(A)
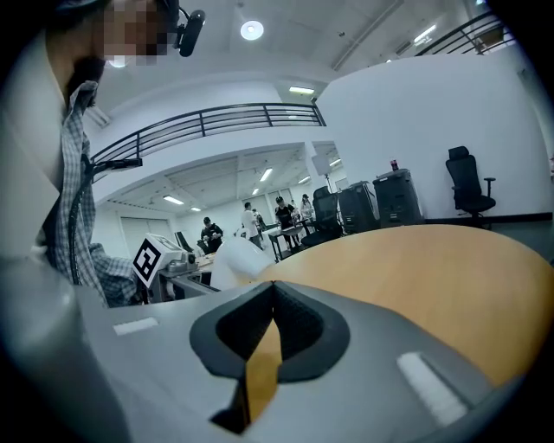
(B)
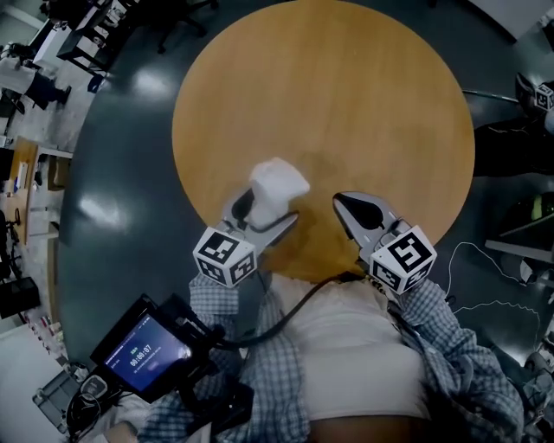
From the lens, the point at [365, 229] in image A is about 181 cm away.
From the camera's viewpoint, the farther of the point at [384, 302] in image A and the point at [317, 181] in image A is the point at [317, 181] in image A.
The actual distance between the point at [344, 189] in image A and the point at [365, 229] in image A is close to 72 cm.
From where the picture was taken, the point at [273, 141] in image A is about 206 cm away.
